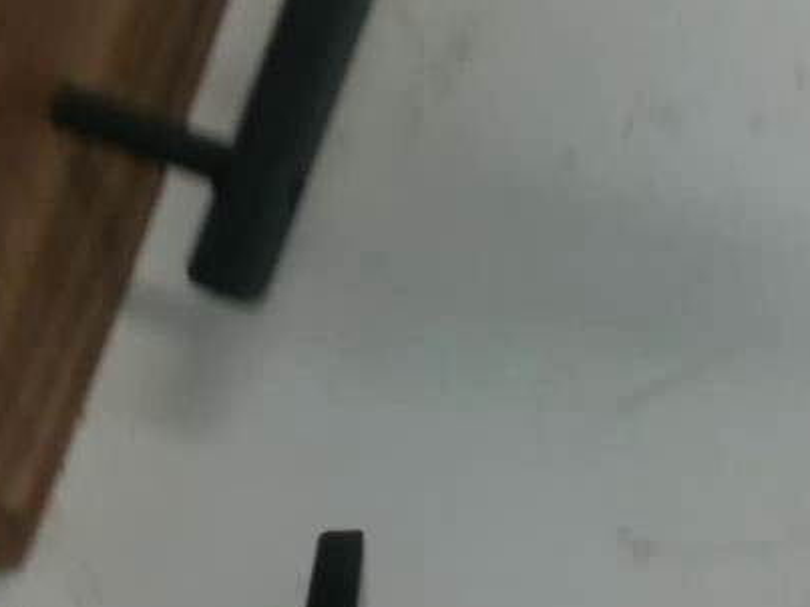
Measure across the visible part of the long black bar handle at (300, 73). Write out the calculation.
Actual size ≈ 1.8 cm
Edges: (264, 60), (340, 87)
Apparent size = √((340 − 264)² + (87 − 60)²) = 81 px
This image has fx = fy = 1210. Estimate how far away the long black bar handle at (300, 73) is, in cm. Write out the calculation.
Depth = focal length × actual size / apparent size = 1210 × 1.8 / 81 = 26.9 cm
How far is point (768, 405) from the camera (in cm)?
30.3
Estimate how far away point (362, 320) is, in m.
0.320
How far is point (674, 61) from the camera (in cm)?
31.6
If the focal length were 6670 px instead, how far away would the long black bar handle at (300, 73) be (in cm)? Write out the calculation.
Depth = focal length × actual size / apparent size = 6670 × 1.8 / 81 = 148.2 cm
